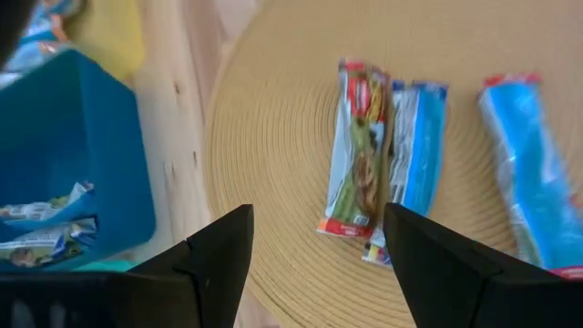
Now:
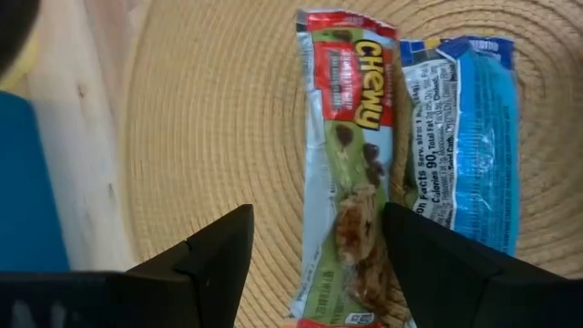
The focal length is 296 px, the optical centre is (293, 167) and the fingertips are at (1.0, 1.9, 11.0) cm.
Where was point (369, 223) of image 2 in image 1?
[370, 168]
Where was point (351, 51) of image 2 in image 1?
[366, 83]
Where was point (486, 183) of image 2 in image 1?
[425, 155]
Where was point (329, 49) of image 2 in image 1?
[355, 82]
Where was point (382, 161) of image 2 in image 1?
[378, 139]
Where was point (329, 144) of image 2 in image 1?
[352, 126]
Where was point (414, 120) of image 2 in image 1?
[395, 120]
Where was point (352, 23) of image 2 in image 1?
[367, 69]
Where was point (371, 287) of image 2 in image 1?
[368, 202]
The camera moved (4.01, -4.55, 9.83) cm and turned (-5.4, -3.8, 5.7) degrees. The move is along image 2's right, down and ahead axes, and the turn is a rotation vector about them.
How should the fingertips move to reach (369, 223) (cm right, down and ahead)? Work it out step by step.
Same point in image 1: (370, 168)
Lens distortion: small
With the camera's turn undone = (370, 168) rotated by (5.4, 3.8, -5.7) degrees = (390, 131)
Parallax in y = 131 − 223 = -92 px
Pixels from centre = 131 − 167 = -36 px
Depth = (focal length × move down − pixels from centre × move ahead) / parallax = (296 × (-4.55) − (-36) × 9.83) / (-92) = (-1346.8 − (-353.88)) / (-92) = -992.92 / (-92) = 10.8 cm
Right of the camera = (x − centre x) × depth / focal length = (369 − 293) × 10.8 / 296 = 2.8 cm
Down from the camera = (y − centre y) × depth / focal length = (223 − 167) × 10.8 / 296 = 2.0 cm
Offset = (right, down, depth) − fingertips = (2.8, 2.0, 10.8) − (1.0, 1.9, 11.0) = (1.8, 0.1, -0.2) cm
Is that point where the fingertips would close? yes
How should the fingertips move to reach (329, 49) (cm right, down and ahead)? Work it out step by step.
Same point in image 1: (355, 82)
Lens distortion: small
With the camera's turn undone = (355, 82) rotated by (5.4, 3.8, -5.7) degrees = (368, 42)
Parallax in x = 368 − 329 = 39 px
Pixels from centre = 368 − 293 = 75 px
Depth = (focal length × move right − pixels from centre × move ahead) / parallax = (296 × 4.01 − 75 × 9.83) / 39 = (1186.96 − 737.25) / 39 = 449.71 / 39 = 11.5 cm
Right of the camera = (x − centre x) × depth / focal length = (329 − 293) × 11.5 / 296 = 1.4 cm
Down from the camera = (y − centre y) × depth / focal length = (49 − 167) × 11.5 / 296 = -4.6 cm
Offset = (right, down, depth) − fingertips = (1.4, -4.6, 11.5) − (1.0, 1.9, 11.0) = (0.4, -6.5, 0.5) cm
Is that point where the fingertips would close? no
